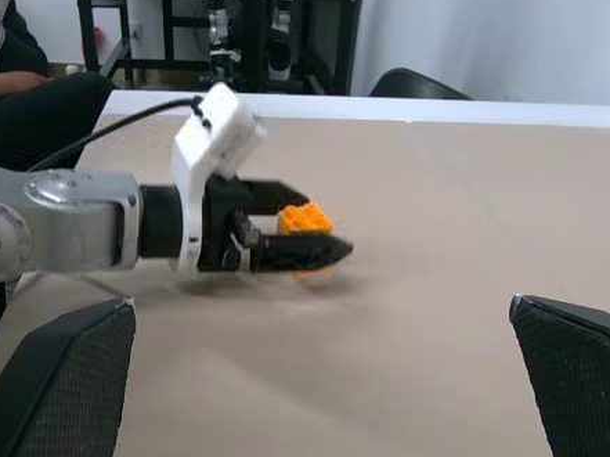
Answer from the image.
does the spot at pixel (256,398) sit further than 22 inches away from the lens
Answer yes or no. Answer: no
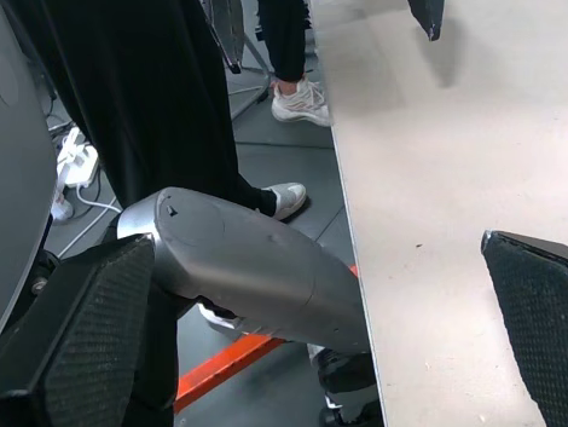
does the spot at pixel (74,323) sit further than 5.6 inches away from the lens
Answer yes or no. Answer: no
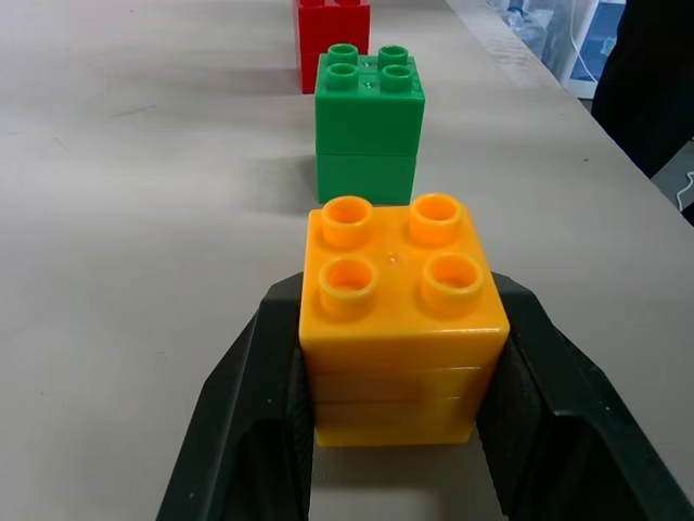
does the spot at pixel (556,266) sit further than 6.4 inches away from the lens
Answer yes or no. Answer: no
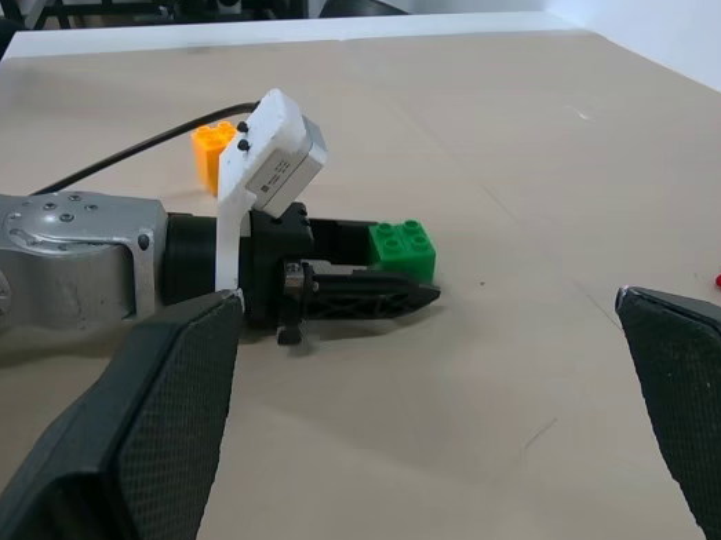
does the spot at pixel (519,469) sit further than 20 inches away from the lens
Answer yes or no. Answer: no
